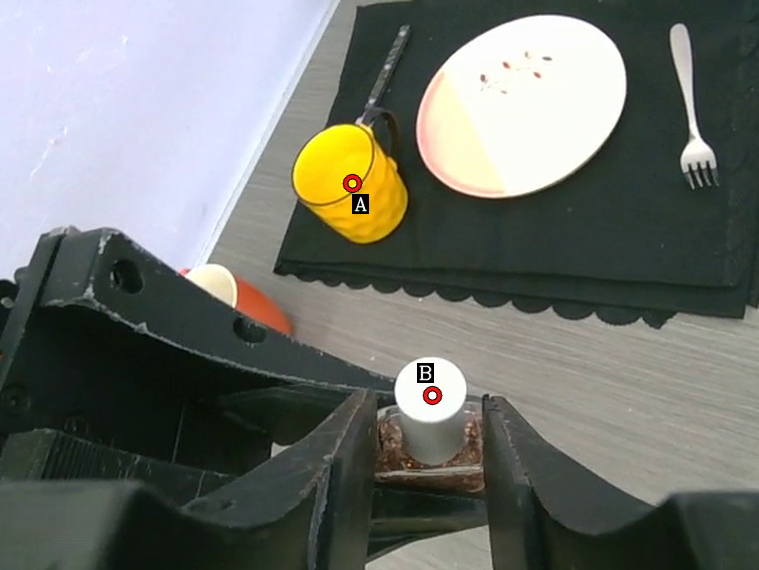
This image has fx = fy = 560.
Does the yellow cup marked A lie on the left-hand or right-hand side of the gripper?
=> left
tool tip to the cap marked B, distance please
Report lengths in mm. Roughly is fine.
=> about 30 millimetres
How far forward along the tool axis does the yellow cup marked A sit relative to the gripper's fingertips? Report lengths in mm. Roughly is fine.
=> about 365 millimetres
